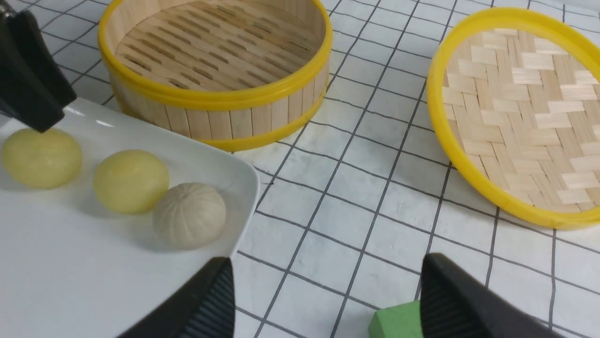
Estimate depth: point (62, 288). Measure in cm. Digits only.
30.5
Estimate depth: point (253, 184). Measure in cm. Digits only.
34.7
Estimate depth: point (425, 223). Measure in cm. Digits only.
36.0
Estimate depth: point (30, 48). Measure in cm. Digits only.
29.1
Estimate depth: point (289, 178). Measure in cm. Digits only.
38.3
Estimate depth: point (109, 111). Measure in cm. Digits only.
39.1
